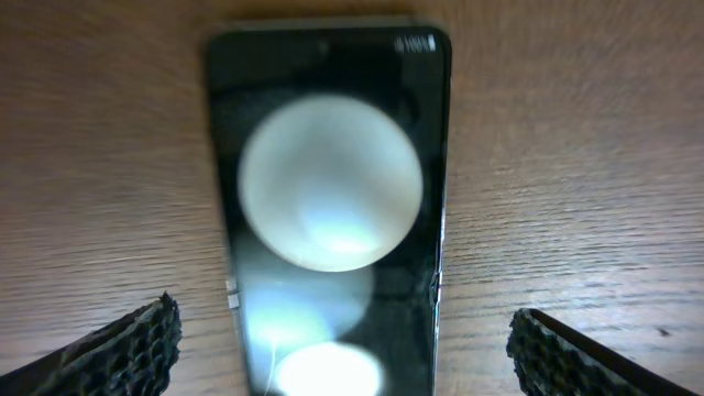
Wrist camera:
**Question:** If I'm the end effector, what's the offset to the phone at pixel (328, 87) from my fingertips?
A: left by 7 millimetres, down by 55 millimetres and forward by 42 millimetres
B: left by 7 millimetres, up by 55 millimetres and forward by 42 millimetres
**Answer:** B

